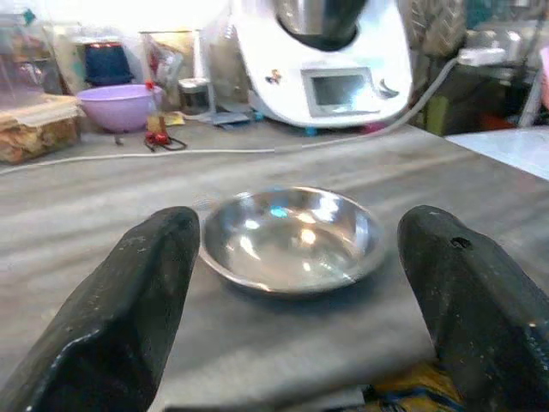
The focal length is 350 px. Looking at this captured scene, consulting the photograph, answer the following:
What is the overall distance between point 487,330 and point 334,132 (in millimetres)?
570

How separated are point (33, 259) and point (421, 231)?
0.328 metres

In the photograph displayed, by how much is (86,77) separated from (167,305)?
74.8 centimetres

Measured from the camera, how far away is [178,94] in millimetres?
704

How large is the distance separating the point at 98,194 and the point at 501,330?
0.431m

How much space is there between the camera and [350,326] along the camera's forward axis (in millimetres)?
233

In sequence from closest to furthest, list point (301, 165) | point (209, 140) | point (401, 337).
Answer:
point (401, 337) → point (301, 165) → point (209, 140)

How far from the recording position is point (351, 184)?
1.396 ft

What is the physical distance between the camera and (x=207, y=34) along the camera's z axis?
0.709m

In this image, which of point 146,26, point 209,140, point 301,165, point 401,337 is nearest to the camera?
point 401,337

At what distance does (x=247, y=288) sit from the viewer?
238 millimetres

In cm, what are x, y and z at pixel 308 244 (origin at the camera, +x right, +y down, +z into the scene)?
(2.6, 3.5, 30.1)

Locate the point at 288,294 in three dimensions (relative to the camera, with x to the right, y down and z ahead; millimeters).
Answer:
(7, 61, 233)

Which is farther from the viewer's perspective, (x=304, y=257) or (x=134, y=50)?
(x=134, y=50)

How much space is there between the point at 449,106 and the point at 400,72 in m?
0.319

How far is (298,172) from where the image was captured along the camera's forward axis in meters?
0.458

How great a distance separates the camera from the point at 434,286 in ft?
0.269

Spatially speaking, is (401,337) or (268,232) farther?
(268,232)

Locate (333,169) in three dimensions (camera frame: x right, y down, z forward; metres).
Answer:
(0.073, -0.046, 0.466)

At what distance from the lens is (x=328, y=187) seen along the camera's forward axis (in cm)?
41.8

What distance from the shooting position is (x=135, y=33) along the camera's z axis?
27.31 inches

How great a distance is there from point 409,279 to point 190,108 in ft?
2.218

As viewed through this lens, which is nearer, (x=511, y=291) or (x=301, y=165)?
(x=511, y=291)
